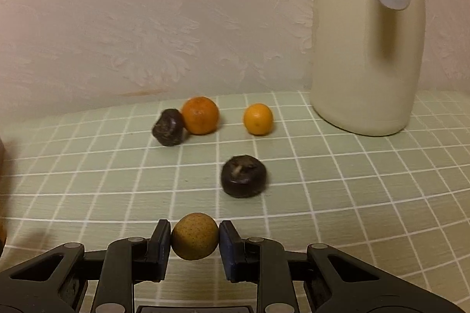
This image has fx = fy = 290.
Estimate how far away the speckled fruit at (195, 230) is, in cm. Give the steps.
Real span ≈ 2.1 cm
Edges: (195, 213), (195, 260)
Span in the image = 260 - 213 = 47 px
Distance from the camera = focal length · real span / span in the image = 290 · 2.1 / 47 = 13.0 cm
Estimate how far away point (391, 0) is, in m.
0.154
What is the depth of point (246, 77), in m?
0.398
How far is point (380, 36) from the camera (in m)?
0.208
